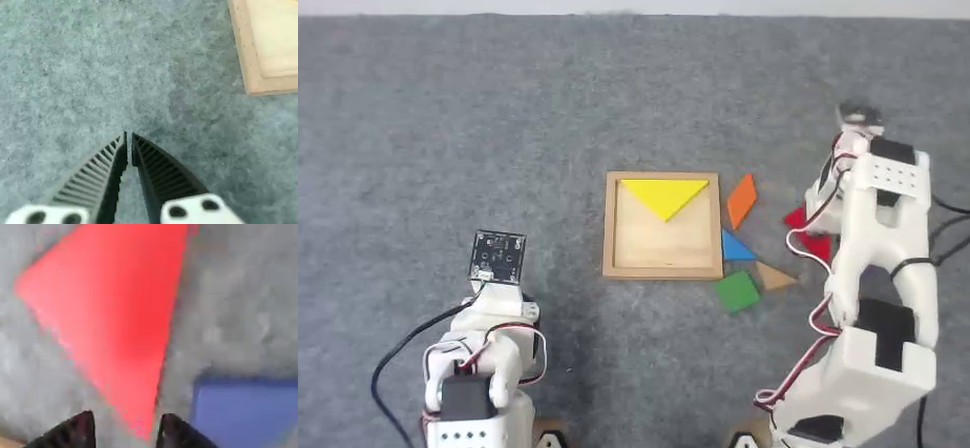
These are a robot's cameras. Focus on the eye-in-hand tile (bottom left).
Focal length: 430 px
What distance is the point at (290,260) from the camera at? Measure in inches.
5.8
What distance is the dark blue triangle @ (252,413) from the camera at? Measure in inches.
6.1
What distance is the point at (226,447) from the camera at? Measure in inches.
6.3
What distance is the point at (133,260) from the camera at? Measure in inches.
5.3
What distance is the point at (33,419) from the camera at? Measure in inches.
6.4
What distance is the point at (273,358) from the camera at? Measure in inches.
6.2
